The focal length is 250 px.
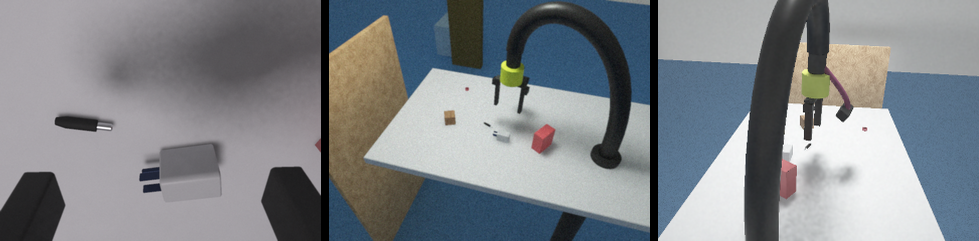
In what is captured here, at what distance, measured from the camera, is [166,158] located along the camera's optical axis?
0.180 metres

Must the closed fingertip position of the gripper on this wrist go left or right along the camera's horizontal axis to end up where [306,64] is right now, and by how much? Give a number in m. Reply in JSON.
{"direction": "right", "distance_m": 0.088}

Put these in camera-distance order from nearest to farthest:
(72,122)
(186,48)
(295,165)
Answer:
1. (186,48)
2. (72,122)
3. (295,165)

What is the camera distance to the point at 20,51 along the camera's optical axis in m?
0.148

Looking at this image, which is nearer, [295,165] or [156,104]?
[156,104]

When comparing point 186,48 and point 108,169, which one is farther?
point 108,169

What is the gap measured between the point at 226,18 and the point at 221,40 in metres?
0.012

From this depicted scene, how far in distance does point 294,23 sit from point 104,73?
11.4cm

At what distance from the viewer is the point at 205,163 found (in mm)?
170

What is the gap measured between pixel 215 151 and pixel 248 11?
10.2cm

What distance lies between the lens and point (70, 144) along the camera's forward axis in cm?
18.9

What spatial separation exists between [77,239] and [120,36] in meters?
0.223

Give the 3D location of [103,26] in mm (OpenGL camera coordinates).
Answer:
(-32, 53, -139)

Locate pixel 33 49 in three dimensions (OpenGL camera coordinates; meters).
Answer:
(-0.075, 0.042, -0.147)

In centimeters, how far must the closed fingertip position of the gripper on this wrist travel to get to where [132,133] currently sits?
9.7

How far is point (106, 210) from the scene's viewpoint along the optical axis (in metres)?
0.236

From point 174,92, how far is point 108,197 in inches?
4.76

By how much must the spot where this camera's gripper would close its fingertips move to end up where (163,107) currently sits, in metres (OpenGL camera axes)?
(0.001, 0.033, -0.081)

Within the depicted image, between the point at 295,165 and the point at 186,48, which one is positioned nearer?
the point at 186,48

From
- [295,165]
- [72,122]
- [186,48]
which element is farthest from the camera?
[295,165]

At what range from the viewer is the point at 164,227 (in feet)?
0.827

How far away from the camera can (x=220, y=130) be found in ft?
0.594

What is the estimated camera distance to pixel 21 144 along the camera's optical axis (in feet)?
0.620

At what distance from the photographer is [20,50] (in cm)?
14.7

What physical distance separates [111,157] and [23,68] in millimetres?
88

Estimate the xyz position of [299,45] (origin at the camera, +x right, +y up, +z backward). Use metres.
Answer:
(0.082, 0.044, -0.145)
